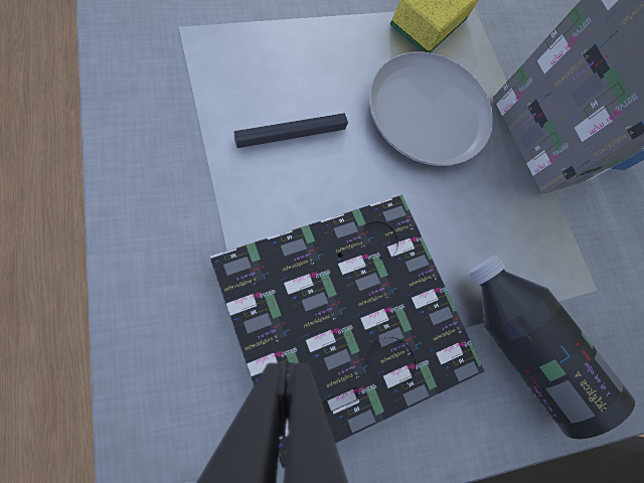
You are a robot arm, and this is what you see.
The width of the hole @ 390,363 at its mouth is 0.05m.
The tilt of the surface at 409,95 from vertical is 90 degrees.
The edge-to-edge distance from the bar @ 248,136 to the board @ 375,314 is 0.09m.
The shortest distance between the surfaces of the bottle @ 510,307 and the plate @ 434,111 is 0.11m.
